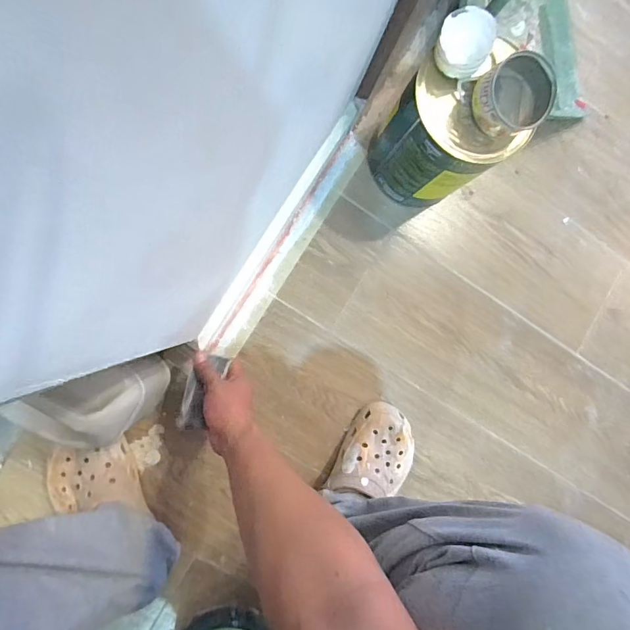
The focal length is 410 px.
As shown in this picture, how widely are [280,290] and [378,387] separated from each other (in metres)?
0.228

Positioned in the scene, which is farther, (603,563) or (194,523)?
(194,523)

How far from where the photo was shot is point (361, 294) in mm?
690

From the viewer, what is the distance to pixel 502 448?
0.720 m

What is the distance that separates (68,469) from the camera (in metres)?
0.576

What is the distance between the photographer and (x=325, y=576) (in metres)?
0.312

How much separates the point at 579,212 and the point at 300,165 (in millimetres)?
511

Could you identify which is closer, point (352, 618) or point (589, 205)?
point (352, 618)

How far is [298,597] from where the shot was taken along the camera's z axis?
12.24 inches

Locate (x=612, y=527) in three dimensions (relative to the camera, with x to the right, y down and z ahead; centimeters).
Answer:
(53.1, 37.8, 73.9)

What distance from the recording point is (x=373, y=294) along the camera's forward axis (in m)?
0.693

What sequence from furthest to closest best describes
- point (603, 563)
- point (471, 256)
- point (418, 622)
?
1. point (471, 256)
2. point (418, 622)
3. point (603, 563)

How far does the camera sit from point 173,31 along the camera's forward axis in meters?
0.588

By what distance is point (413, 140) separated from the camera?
53.5 cm

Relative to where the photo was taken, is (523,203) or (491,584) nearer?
(491,584)

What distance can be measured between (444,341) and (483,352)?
0.239 feet

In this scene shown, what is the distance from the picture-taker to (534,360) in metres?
0.727

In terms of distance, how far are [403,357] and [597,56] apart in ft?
2.298

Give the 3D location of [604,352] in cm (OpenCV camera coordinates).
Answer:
(52.3, 6.8, 75.0)

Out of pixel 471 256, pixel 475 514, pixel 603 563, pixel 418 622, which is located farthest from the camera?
pixel 471 256

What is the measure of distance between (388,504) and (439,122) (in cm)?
47.1

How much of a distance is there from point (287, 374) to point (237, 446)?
21.8 centimetres

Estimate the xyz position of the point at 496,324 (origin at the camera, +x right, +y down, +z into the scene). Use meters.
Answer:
(0.314, 0.016, 0.716)
